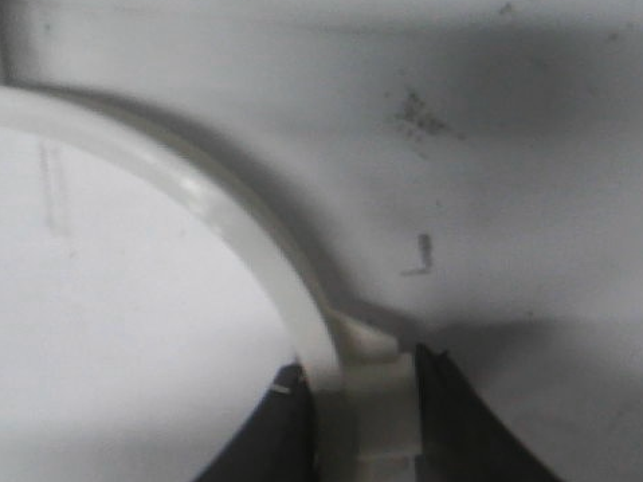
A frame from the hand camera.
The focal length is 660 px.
Range to the surface at (x=529, y=176)? Reply in plain English. The camera is separated from the surface at (x=529, y=176) by 5.0 in.
How far off is the surface at (x=255, y=4) from whoever took this picture? Reply in plain English. From where the picture was taken, the surface at (x=255, y=4) is about 4.7 in away.
Distance of the surface at (x=560, y=386) from camera < 7.3 in? yes
